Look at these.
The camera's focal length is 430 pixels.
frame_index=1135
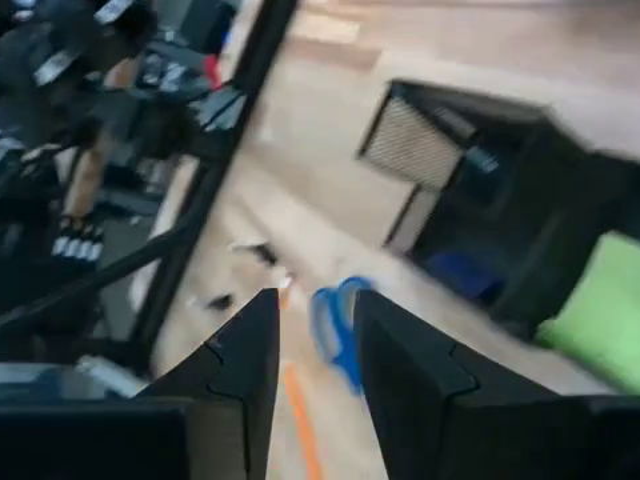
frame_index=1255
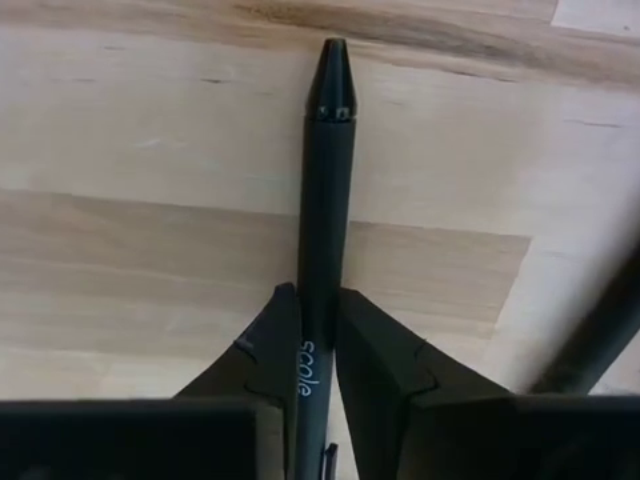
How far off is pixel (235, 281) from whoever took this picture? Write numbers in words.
Four inches.
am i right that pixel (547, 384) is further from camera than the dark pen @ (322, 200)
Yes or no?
Yes.
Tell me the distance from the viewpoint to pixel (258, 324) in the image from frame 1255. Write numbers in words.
Three inches.
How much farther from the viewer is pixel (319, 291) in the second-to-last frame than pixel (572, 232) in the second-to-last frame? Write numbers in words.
Seven inches.
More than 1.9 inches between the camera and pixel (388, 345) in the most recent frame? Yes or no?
Yes.
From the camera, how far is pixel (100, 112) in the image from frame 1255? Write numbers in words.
Three inches.
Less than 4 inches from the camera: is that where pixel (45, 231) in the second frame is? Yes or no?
Yes.
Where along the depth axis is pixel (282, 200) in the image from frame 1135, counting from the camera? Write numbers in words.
Twenty inches.
